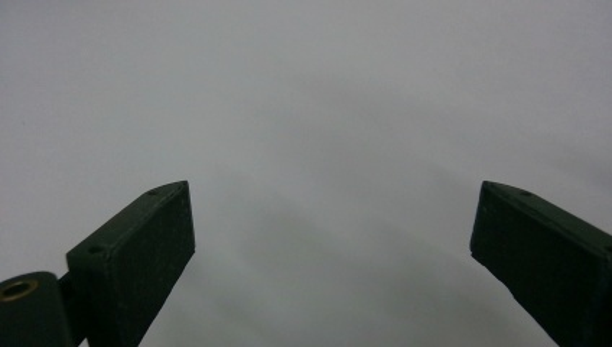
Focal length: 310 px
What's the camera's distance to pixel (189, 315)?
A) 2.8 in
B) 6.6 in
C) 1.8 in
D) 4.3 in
D) 4.3 in

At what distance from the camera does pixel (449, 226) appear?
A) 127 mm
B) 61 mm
A) 127 mm

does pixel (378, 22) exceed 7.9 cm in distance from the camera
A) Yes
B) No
A) Yes

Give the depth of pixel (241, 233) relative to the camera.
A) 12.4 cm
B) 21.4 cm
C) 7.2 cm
A) 12.4 cm

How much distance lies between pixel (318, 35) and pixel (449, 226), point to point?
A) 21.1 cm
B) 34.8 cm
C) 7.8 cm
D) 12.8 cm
D) 12.8 cm

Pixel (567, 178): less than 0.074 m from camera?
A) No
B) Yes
A) No

